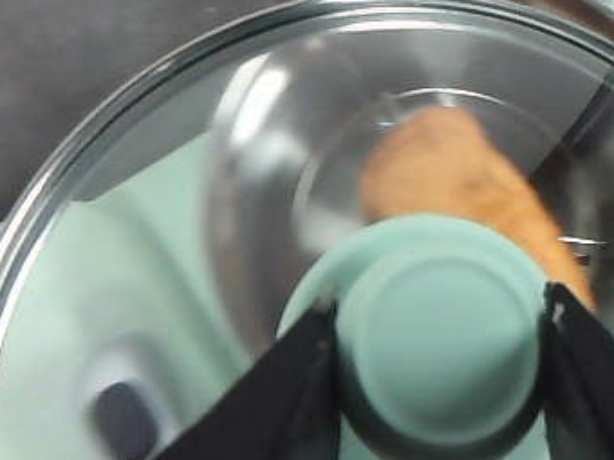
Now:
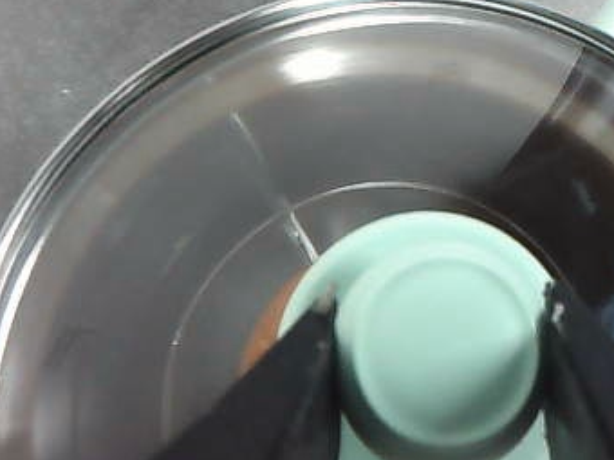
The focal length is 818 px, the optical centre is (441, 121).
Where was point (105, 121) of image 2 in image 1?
moved
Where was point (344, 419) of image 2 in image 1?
moved
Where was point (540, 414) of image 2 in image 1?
moved
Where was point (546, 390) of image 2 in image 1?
on the gripper
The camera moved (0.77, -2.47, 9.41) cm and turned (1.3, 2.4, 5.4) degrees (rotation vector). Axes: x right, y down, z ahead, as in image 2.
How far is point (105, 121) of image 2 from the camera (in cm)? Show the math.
Match in image 1: it moved, so can't triangulate
Estimated depth ≈ 15.8 cm
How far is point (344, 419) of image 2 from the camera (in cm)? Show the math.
Match in image 1: it moved, so can't triangulate
Estimated depth ≈ 11.3 cm
